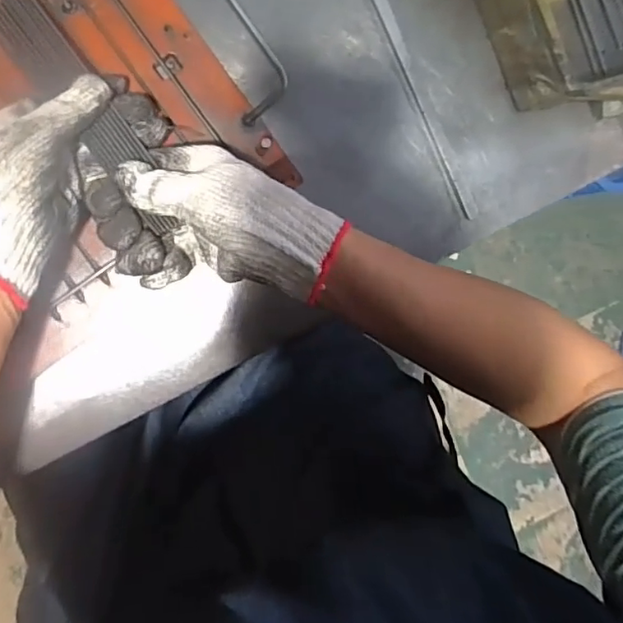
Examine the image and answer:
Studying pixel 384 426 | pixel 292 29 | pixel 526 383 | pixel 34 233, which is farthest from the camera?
pixel 384 426

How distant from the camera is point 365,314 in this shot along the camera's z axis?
1.157ft

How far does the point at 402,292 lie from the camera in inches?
13.31

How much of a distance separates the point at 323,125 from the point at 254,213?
0.138 m

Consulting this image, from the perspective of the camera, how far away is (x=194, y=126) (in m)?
0.386

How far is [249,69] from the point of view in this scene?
1.296 feet

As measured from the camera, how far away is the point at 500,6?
390 millimetres

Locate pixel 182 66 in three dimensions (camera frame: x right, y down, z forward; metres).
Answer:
(-0.093, -0.176, 0.381)

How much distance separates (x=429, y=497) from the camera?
0.443 m

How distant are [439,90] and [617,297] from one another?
3.203ft

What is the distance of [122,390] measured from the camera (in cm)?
41.6

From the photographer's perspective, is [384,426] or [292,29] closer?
[292,29]

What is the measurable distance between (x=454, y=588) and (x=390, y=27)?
363mm

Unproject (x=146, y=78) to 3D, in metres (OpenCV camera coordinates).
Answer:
(-0.116, -0.165, 0.376)

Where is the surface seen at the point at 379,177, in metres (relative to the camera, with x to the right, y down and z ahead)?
(0.052, -0.105, 0.425)

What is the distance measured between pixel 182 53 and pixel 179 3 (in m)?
0.036

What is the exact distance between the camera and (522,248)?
1.185 m

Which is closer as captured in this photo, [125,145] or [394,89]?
[125,145]

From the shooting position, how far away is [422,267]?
33.9cm

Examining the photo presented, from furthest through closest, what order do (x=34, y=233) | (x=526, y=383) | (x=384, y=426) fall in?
(x=384, y=426) > (x=526, y=383) > (x=34, y=233)

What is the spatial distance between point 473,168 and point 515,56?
8.7cm

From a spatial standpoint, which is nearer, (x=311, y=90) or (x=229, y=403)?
(x=311, y=90)
